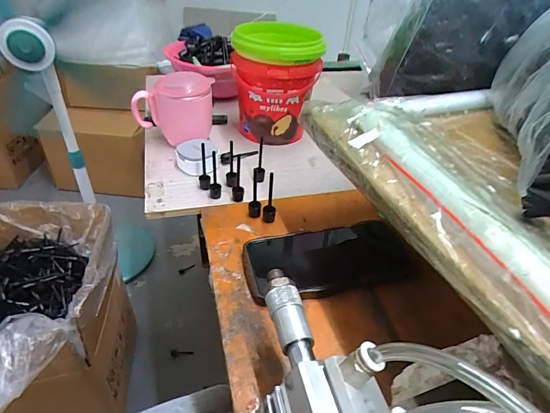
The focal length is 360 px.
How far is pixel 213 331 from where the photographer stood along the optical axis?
41.14 inches

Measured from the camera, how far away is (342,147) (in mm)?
290

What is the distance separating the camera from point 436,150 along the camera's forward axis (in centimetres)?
27.0

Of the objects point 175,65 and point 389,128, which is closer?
point 389,128

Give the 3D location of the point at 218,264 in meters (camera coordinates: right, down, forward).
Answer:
(-0.057, 0.058, 0.357)

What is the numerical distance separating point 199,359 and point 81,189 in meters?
0.627

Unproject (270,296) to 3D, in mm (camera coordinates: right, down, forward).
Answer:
(-3, 62, 244)

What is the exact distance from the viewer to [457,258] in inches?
7.56

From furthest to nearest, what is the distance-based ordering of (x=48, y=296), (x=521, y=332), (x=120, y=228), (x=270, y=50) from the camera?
(x=120, y=228), (x=48, y=296), (x=270, y=50), (x=521, y=332)

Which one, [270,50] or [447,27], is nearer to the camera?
[447,27]

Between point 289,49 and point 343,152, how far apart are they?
243 mm

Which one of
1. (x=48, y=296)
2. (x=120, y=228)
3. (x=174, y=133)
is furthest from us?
(x=120, y=228)

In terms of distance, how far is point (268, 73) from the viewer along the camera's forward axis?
1.562ft

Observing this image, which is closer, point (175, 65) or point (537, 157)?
point (537, 157)

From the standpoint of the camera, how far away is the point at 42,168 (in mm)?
1563

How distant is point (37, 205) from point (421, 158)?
857 millimetres

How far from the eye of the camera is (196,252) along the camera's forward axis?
4.356 ft

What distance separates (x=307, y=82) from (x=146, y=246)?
40.86 inches

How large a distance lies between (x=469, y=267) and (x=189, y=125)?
18.77 inches

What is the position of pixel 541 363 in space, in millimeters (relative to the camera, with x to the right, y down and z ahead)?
(110, 65, 148)

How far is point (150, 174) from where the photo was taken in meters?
0.479

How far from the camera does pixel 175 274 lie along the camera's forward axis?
1.242 m

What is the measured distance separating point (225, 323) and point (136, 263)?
1051 millimetres
